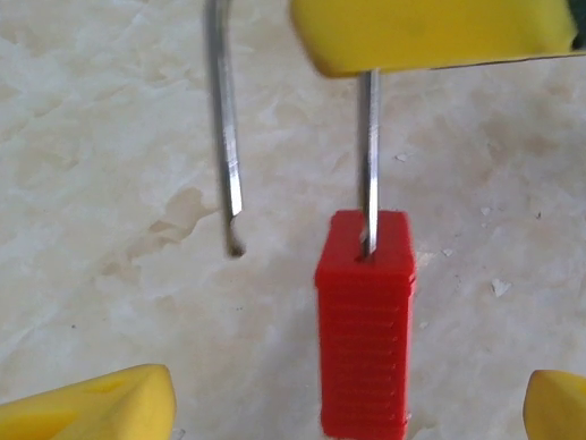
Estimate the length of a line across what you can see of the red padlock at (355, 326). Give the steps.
True size ≈ 2.0 cm
Edges: (318, 324), (411, 329)
Size in the image = √((411 − 318)² + (329 − 324)²) = 93 px
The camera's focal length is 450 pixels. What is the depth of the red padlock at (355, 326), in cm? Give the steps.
Distance from the camera = focal length × true size ÷ size in the image = 450 × 2.0 ÷ 93 = 9.7 cm
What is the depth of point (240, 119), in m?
0.317
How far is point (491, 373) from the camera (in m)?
0.281
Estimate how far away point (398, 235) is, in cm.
10.2
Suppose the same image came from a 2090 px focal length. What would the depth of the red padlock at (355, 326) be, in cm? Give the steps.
Distance from the camera = focal length × true size ÷ size in the image = 2090 × 2.0 ÷ 93 = 44.9 cm
